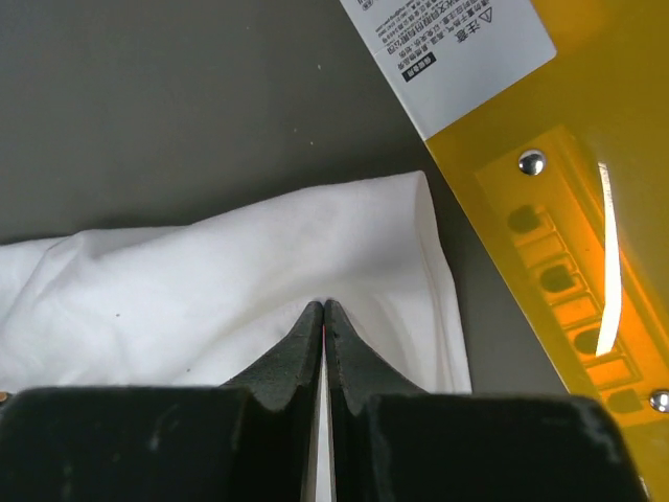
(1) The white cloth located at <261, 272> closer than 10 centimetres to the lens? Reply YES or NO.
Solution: NO.
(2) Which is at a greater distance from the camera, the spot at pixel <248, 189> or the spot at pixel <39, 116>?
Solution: The spot at pixel <39, 116>.
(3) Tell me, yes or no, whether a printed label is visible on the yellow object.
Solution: Yes
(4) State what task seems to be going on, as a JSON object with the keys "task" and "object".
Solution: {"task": "grasping or folding fabric", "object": "white cloth"}
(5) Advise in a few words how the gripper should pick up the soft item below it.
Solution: Pinch a fold or edge gently
